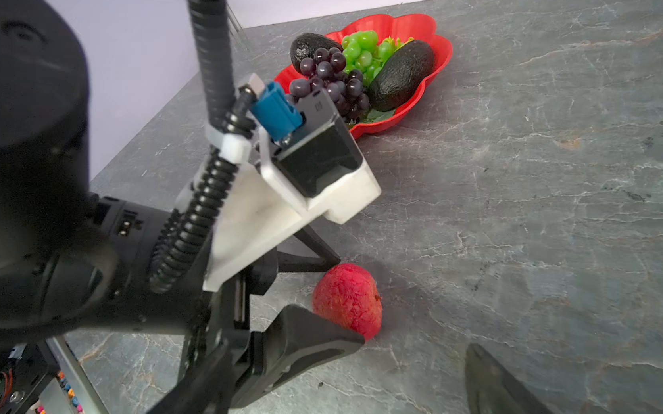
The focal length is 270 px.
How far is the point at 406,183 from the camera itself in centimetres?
28.3

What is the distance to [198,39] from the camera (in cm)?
6.8

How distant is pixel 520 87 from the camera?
29.3cm

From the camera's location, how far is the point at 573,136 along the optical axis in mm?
239

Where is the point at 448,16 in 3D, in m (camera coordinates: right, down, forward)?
(0.191, -0.292, 0.425)

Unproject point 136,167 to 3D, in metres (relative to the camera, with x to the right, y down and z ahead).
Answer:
(-0.381, -0.072, 0.548)

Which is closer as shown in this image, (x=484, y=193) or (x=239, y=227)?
(x=239, y=227)

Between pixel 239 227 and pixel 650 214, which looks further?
pixel 650 214

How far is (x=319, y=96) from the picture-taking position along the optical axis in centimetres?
9.8

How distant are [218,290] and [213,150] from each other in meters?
0.06

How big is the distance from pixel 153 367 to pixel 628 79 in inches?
21.73

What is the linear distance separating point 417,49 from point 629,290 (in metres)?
0.28

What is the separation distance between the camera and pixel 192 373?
81mm

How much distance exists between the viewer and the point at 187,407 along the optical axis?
2.86 inches

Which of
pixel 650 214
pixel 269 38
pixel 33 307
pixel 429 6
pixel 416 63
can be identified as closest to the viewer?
pixel 33 307

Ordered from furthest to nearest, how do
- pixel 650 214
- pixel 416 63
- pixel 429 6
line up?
pixel 429 6, pixel 416 63, pixel 650 214

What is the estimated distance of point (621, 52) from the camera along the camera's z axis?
26.7 centimetres

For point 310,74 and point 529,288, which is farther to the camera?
point 310,74

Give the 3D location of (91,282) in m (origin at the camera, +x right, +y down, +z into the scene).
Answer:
(-0.078, 0.023, 0.092)

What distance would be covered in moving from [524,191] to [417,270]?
4.63 inches

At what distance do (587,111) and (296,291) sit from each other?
33.1 cm

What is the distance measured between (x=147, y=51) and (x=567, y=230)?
853mm

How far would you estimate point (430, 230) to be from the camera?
24.4 cm
